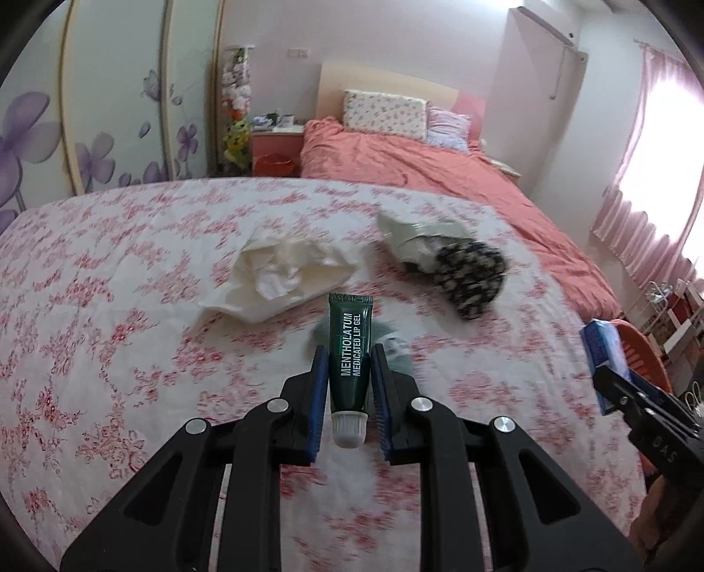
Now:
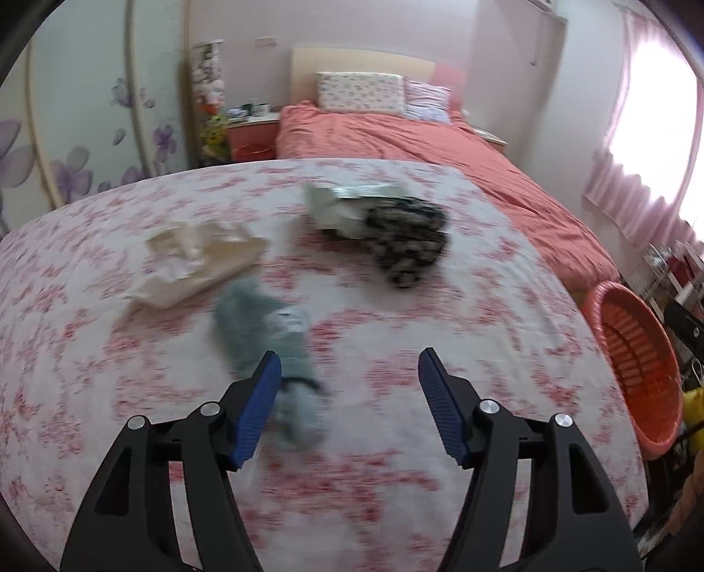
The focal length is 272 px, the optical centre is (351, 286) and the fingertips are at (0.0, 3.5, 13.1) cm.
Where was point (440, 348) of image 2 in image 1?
[500, 370]
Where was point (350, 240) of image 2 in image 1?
[423, 273]
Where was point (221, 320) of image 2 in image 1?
[318, 340]
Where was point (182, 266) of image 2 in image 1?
[281, 283]
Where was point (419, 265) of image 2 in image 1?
[482, 301]
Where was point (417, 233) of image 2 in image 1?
[485, 274]
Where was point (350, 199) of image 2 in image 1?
[427, 237]
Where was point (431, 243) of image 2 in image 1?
[495, 283]
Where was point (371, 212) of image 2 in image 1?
[448, 252]
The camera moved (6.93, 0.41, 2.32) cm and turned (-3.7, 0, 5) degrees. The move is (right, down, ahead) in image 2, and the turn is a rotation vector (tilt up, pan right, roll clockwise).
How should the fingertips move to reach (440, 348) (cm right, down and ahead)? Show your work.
Same point in image 1: (500, 370)
Lens distortion: too large to triangulate
Estimated depth: about 17.8 cm
Right of the camera: about 6.2 cm
Down from the camera: about 4.3 cm
Offset = (right, down, depth) - fingertips = (6.2, 4.3, 17.8) - (0.0, 3.5, 13.1) = (6.2, 0.8, 4.7) cm
Would the fingertips close on that exact spot? no
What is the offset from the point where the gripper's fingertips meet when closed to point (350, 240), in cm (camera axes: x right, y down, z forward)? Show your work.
Same point in image 1: (423, 273)
Lens distortion: small
With the camera's turn undone = (423, 273) rotated by (3.7, 0, -5) degrees = (421, 249)
Parallax in x = 421 - 350 = 71 px
Pixels from centre = 421 - 351 = 70 px
Depth = (focal length * move right - pixels from centre * move ahead) / parallax = (272 * 6.93 - 70 * 2.32) / 71 = (1884.96 - 162.4) / 71 = 1722.56 / 71 = 24.3 cm
Right of the camera = (x - centre x) * depth / focal length = (350 - 351) * 24.3 / 272 = -0.1 cm
Down from the camera = (y - centre y) * depth / focal length = (240 - 286) * 24.3 / 272 = -4.1 cm
Offset = (right, down, depth) - fingertips = (-0.1, -4.1, 24.3) - (0.0, 3.5, 13.1) = (-0.1, -7.6, 11.2) cm
Would the fingertips close on that exact spot? no
